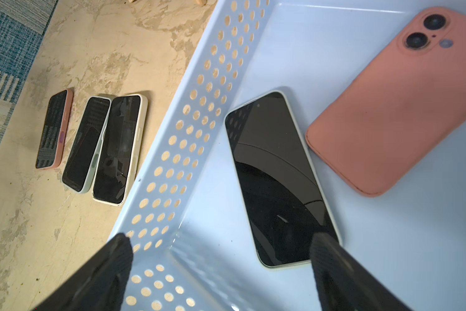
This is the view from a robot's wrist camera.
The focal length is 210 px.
need to line up on the pink phone at (451, 59), how much each way
Answer: 179 mm to the right; 59 mm up
Tool tip moves 200 mm along its heading. Still short of the pink phone at (451, 59) afterwards?
Answer: no
